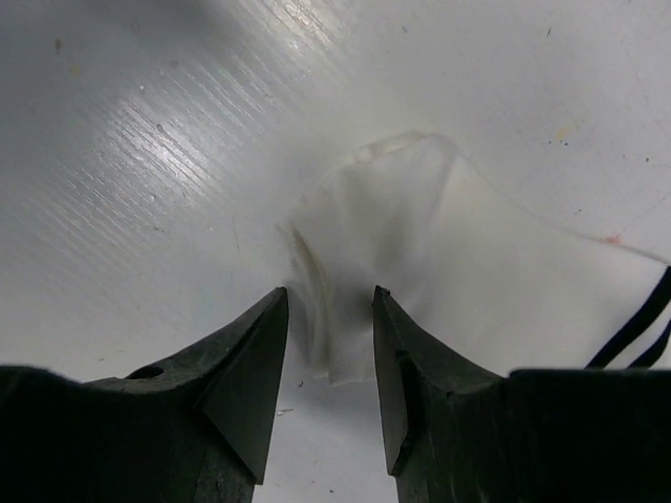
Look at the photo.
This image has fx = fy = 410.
Distance of the surface at (418, 218) from the lens? Round it. -> 6 inches.
What is the true 3D distance from the surface at (114, 222) to the surface at (418, 218)? Round it. -> 4 inches.
What is the distance between the surface at (224, 75) and the surface at (634, 109), measured point to point? Round it. -> 5 inches.
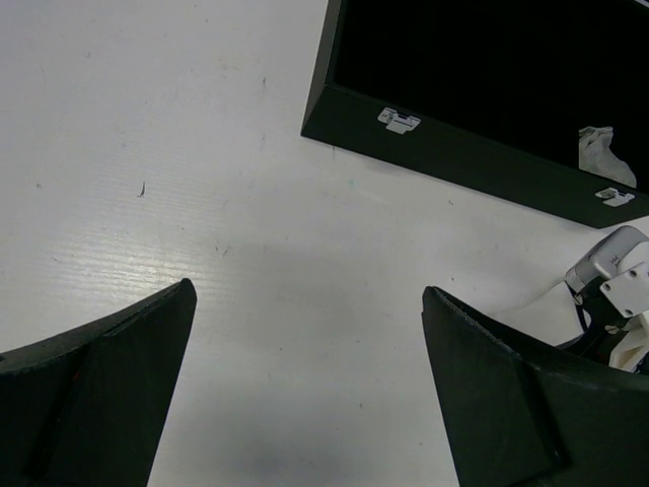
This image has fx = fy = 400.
Distance of the surface at (297, 167) from the lens? Round it. -> 14 inches.
What is the true 3D distance from the surface at (123, 438) to the surface at (516, 421)? Round it. -> 4 inches.
What is the distance between the surface at (297, 167) and the surface at (511, 465), measured point to point? Round it. -> 12 inches.
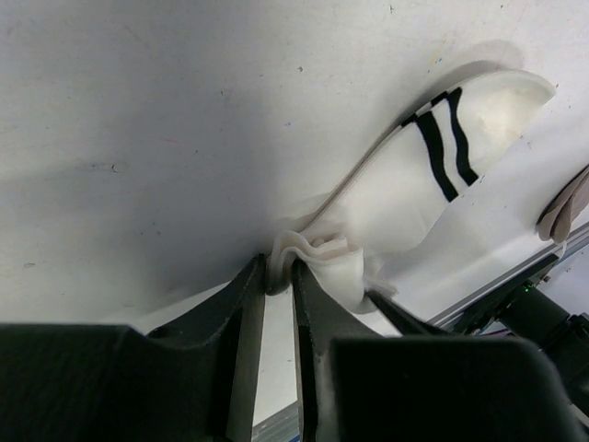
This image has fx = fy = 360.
Distance of the surface at (121, 157) from the lens? Round it. -> 4 inches.
What is the true 3D distance from the surface at (121, 157) to the surface at (355, 90)? Round it. -> 3 inches.
What is the distance between the surface at (441, 263) and the surface at (299, 139), measured point to point? Round it. -> 8 inches.
